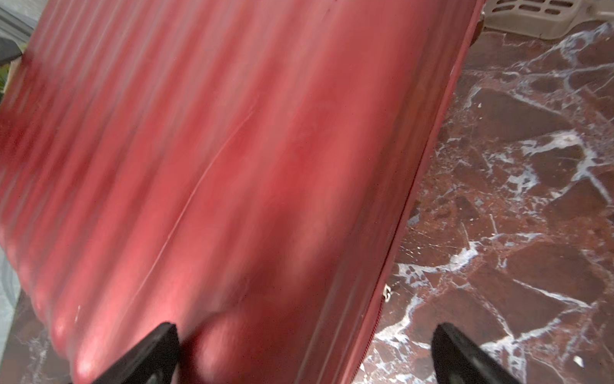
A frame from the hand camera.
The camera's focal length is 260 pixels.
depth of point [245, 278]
0.095 metres

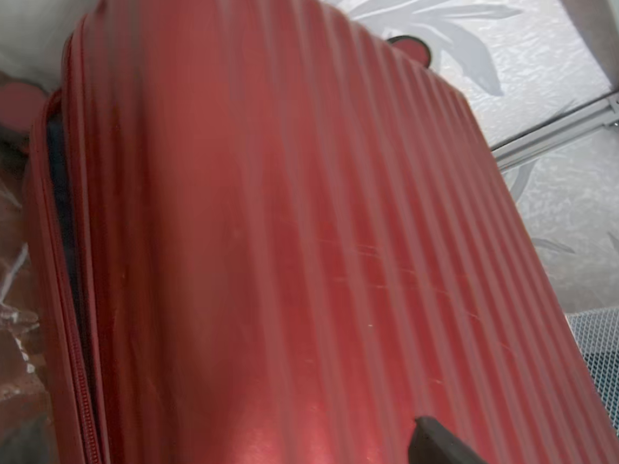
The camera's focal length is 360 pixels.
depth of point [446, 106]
0.351 metres

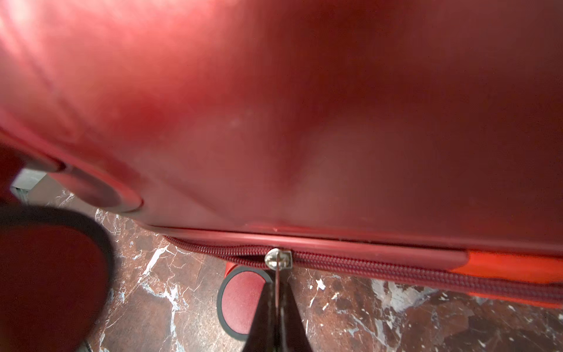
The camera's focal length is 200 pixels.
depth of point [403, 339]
0.174 metres

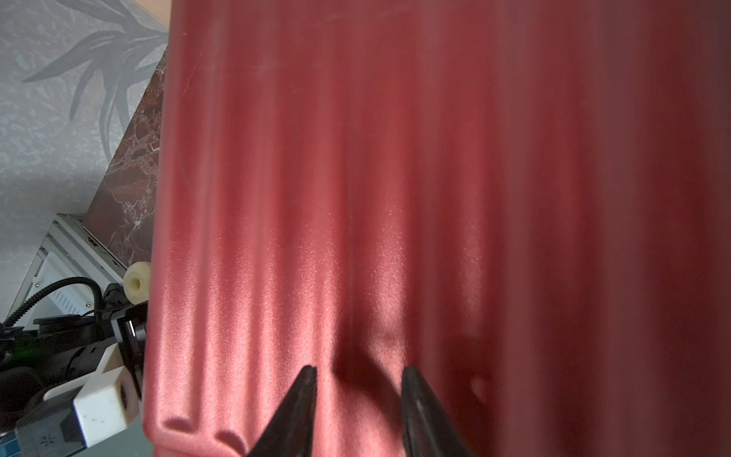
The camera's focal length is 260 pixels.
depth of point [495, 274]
0.100 metres

